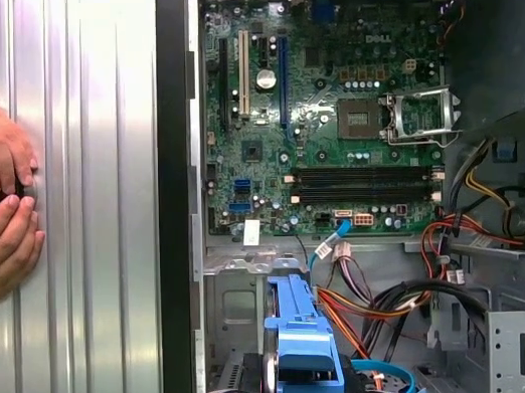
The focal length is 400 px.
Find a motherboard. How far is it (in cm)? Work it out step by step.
Location: (303, 159)
Edge pixels: (323, 10), (324, 233)
Size in pixels = sqrt((324 - 323)^2 + (233 - 10)^2) = 223 px
Actual size ≈ 22.7 cm
Distance from the camera = focal length * actual size / size in pixels = 400 * 22.7 / 223 = 40.7 cm
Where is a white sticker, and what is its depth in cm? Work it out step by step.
Location: (251, 226)
Edge pixels: (251, 219), (251, 245)
Size in pixels = 245 - 219 = 26 px
Actual size ≈ 2.4 cm
Distance from the camera = focal length * actual size / size in pixels = 400 * 2.4 / 26 = 36.9 cm
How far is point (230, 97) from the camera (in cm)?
40.9
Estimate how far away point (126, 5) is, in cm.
43.3
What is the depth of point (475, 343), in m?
0.35
